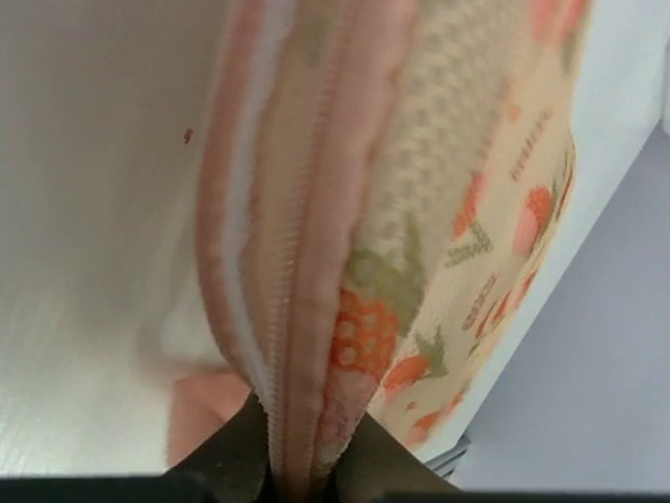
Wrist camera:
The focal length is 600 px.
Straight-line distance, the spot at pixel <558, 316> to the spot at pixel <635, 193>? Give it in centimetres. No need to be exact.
16 cm
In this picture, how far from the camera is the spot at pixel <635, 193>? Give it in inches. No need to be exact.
26 in
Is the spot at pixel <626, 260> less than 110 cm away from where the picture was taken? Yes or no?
yes
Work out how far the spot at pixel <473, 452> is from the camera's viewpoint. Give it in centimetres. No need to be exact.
73 cm
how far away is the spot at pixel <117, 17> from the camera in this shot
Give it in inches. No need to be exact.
5 in
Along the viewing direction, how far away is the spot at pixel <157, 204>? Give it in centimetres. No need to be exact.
15 cm
